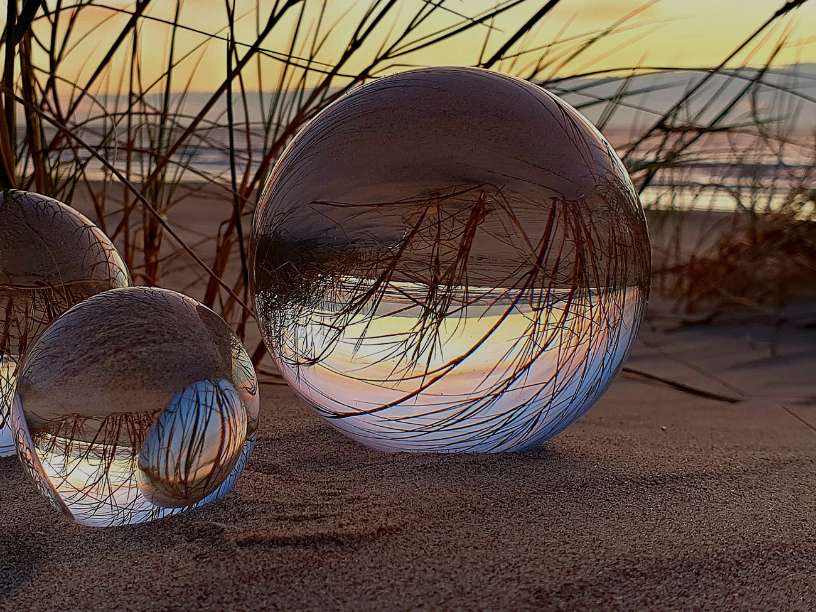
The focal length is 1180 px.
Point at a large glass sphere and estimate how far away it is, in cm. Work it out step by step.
Pixel: (450, 263)
Edge pixels: (255, 238), (645, 289)
Span in the image = sqrt((645 - 255)^2 + (289 - 238)^2) = 393 px
Real span: about 10.0 cm
Distance = focal length * real span / span in the image = 1180 * 10.0 / 393 = 30.0 cm
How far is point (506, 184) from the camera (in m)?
0.29
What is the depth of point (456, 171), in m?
0.29
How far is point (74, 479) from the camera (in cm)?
28.5
